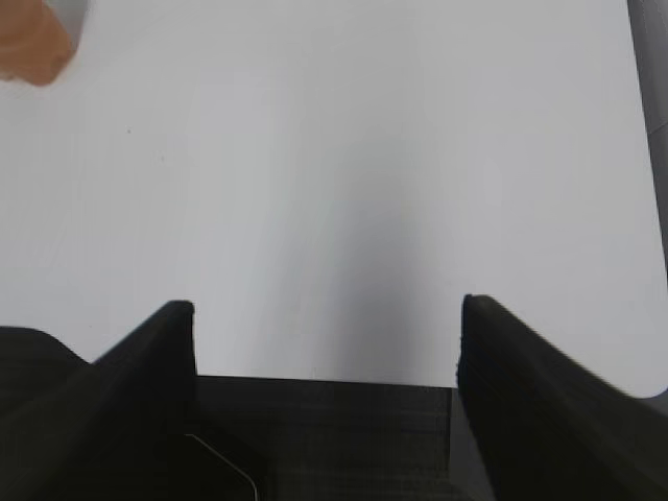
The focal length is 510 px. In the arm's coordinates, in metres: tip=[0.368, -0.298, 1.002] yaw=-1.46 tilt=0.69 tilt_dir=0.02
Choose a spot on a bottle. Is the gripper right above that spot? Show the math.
Bottle: pixel (36, 46)
Going straight down, the gripper lands at: (299, 357)
Gap right in the image ~ -0.182 m
Gap up in the image ~ 0.208 m
Image right, in the arm's axes = (cos(yaw), sin(yaw)) = (cos(-1.46), sin(-1.46)) = (0.111, -0.994)
Image up, in the arm's axes = (-sin(yaw), cos(yaw)) = (0.994, 0.111)
Move = gap right * image right + gap up * image up = -0.182 * (0.111, -0.994) + 0.208 * (0.994, 0.111) = (0.187, 0.204) m
Goal = tip + move = (0.368, -0.298) + (0.187, 0.204) = (0.555, -0.094) m
Distance to move = sqrt(0.187**2 + 0.204**2) = 0.277 m
Lined up (within 0.02 m)? 0.277 >= 0.02, so no
